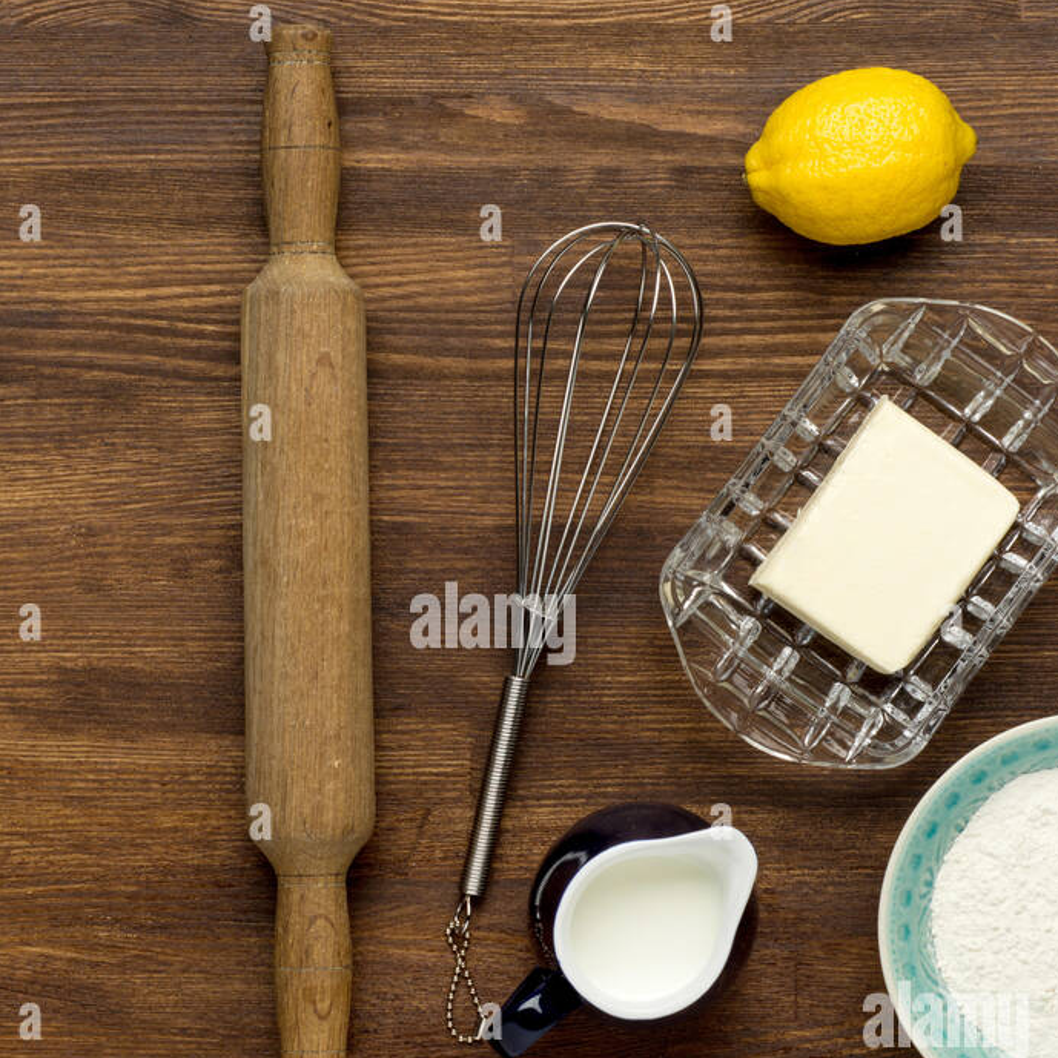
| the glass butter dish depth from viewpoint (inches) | 23.9 |
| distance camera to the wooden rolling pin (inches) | 22.7 |
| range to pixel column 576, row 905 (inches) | 22.3 |
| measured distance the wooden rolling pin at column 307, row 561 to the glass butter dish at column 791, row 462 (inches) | 7.2 |
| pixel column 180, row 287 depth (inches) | 24.3 |
